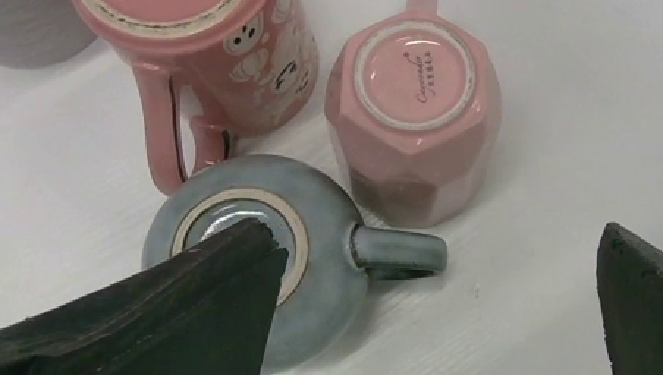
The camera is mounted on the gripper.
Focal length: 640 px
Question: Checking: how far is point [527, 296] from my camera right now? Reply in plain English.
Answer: Estimated at 32.8 centimetres.

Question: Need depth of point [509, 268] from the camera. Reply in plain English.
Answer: 33.2 centimetres from the camera.

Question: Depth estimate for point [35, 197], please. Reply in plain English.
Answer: About 37.4 centimetres.

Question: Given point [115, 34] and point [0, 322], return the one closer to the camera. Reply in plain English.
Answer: Going with point [115, 34].

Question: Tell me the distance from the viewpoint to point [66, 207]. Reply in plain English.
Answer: Roughly 37.1 centimetres.

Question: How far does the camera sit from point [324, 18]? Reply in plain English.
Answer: Depth: 37.9 centimetres.

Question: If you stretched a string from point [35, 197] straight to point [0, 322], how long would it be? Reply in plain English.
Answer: ~6.6 centimetres

